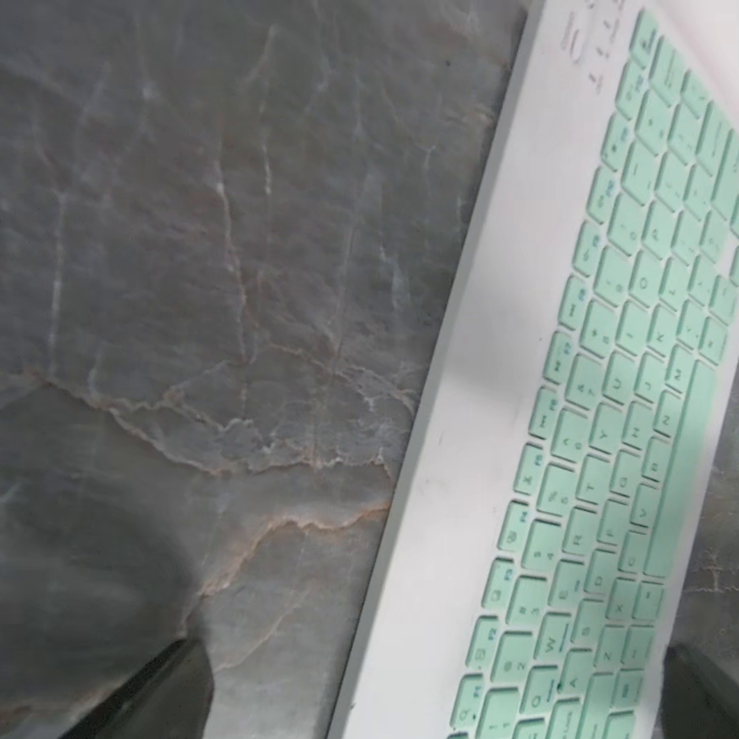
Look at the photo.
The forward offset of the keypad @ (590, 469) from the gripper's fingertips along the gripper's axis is 7.3 cm.
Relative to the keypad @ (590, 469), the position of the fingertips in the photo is lower.
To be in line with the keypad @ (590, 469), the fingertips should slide 5.5 cm to the right.
